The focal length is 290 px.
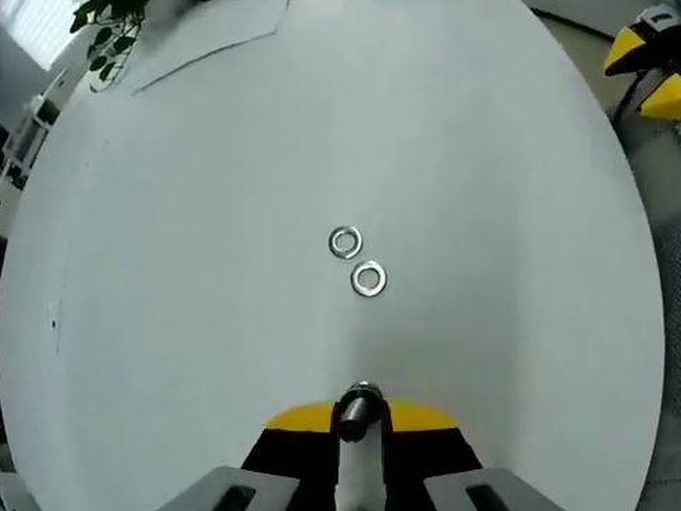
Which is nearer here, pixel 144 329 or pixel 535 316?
pixel 535 316

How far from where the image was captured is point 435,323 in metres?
0.143

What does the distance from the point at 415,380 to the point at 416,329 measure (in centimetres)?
2.7

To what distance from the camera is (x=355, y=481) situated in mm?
125

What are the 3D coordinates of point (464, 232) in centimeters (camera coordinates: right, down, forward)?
(7.0, -1.3, 15.4)

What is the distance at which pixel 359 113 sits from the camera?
194 millimetres

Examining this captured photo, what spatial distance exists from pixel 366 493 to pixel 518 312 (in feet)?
0.433

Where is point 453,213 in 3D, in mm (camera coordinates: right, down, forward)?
(65, -25, 159)

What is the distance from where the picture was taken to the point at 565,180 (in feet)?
0.487

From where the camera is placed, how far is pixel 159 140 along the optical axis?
0.801 ft

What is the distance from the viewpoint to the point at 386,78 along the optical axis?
20.2cm

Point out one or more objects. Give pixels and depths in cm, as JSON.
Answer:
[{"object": "white counter", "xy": [173, 213], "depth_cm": 20.5}]

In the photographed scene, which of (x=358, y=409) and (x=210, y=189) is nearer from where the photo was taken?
(x=358, y=409)

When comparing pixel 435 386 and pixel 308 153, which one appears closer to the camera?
pixel 435 386

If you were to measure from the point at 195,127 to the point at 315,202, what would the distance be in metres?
0.160

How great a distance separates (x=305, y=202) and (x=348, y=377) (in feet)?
0.351

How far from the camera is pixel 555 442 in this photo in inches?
4.17

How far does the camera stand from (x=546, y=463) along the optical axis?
0.103 m
